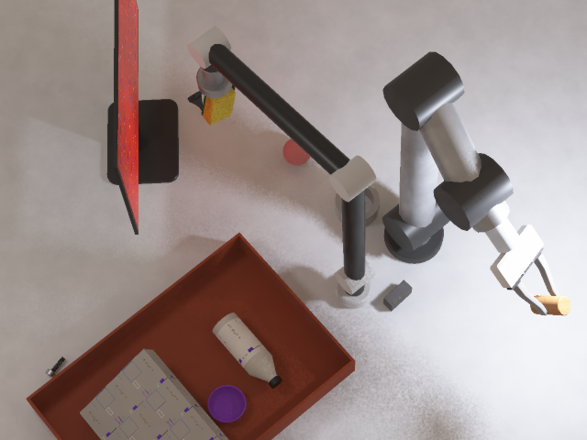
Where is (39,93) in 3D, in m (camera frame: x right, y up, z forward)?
(-0.617, 0.307, 3.429)

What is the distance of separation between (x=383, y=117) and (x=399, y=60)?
16.1 cm

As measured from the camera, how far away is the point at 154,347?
3.171 m

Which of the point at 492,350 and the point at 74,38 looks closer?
the point at 492,350

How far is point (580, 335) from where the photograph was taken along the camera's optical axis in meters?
3.166

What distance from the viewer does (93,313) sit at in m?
3.208

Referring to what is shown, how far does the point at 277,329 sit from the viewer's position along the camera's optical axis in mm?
3182

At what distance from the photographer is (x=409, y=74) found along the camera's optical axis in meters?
2.618

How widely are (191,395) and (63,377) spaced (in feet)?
0.954

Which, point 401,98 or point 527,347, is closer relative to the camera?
point 401,98

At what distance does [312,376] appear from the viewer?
3138mm

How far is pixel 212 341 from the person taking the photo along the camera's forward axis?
10.413 ft

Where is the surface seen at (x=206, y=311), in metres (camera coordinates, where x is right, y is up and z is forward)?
(-0.197, -0.207, 3.202)

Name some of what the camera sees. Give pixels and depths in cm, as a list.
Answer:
- box [397,295]: 317.1 cm
- sponge [218,107]: 311.7 cm

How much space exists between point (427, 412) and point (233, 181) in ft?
2.339

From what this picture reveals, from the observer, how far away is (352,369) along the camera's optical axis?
10.247 ft

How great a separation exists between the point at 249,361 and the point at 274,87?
0.717 meters

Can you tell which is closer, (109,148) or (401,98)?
(401,98)
